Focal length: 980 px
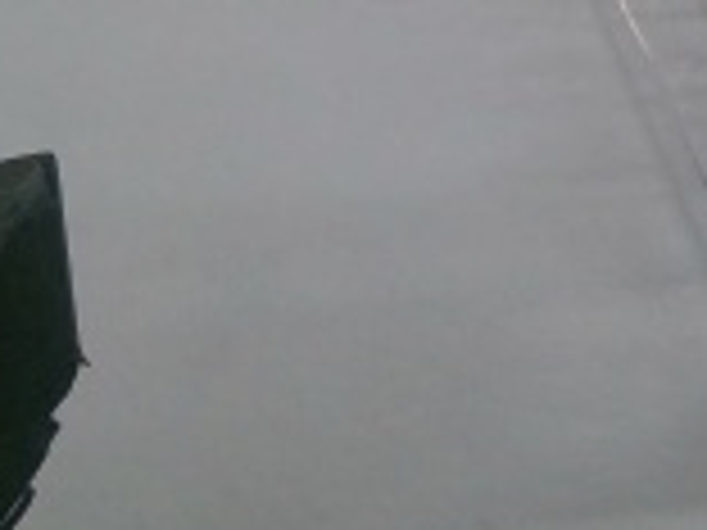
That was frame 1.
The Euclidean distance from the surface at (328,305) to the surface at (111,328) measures 3 cm.
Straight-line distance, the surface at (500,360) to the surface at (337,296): 3 cm.
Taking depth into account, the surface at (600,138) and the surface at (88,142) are 10 cm apart.
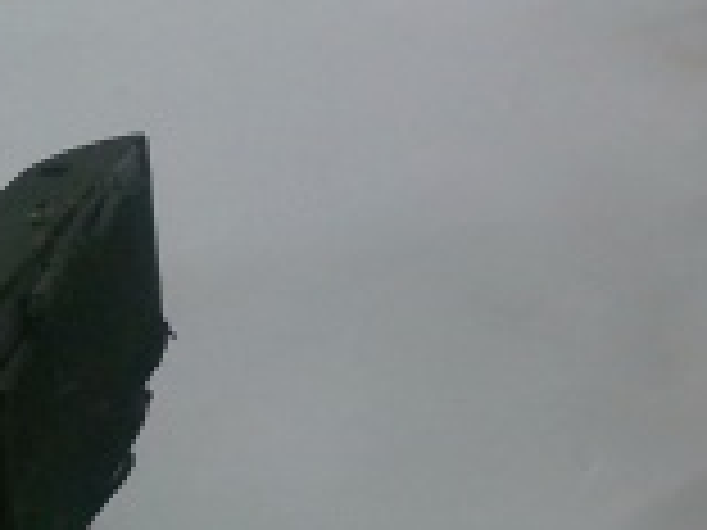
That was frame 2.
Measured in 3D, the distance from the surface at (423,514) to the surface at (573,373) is 6 cm.
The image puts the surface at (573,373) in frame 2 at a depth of 26 cm.
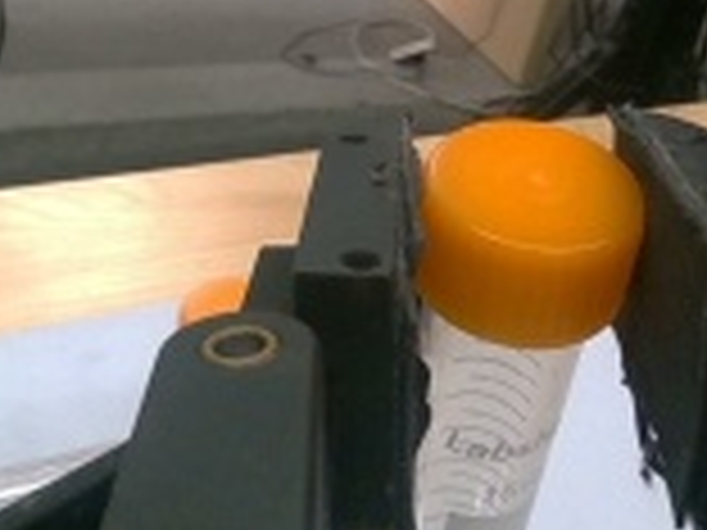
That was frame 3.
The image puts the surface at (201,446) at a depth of 6 cm.
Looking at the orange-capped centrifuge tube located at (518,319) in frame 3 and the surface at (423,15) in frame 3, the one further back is the surface at (423,15) in frame 3.
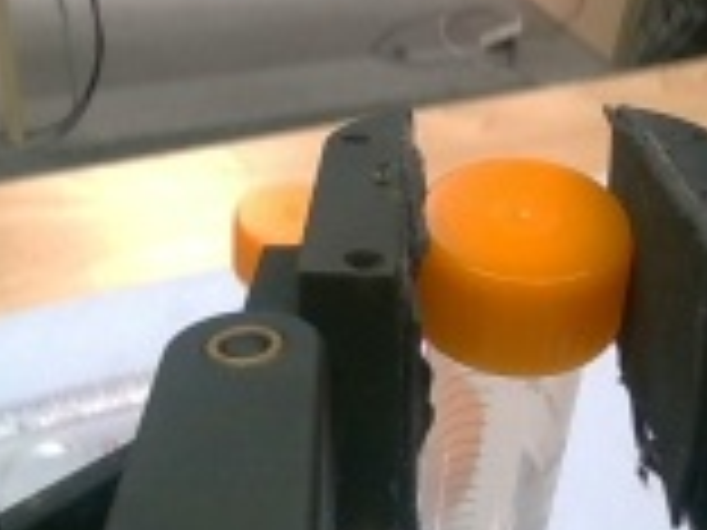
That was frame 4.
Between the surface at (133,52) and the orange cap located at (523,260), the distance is 183 cm.
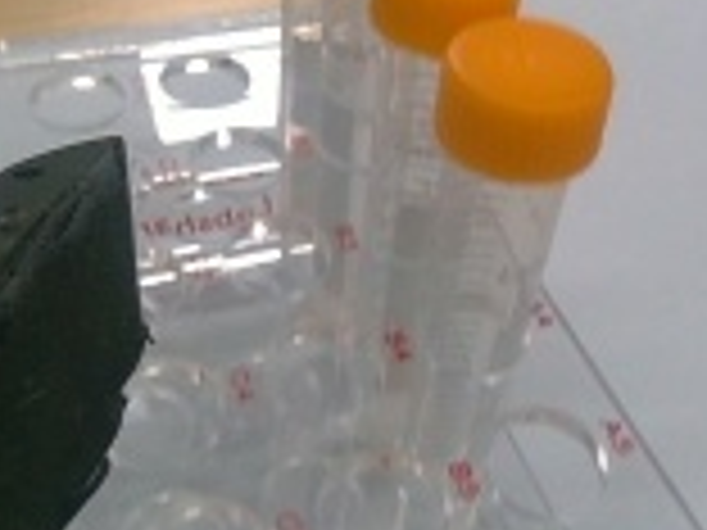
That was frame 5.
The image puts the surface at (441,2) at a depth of 12 cm.
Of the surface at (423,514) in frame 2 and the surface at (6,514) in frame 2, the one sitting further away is the surface at (423,514) in frame 2.
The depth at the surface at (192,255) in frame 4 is 38 cm.
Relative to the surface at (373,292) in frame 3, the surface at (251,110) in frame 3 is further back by 163 cm.
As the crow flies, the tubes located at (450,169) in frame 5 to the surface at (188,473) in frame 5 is 5 cm.
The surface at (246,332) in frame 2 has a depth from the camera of 25 cm.
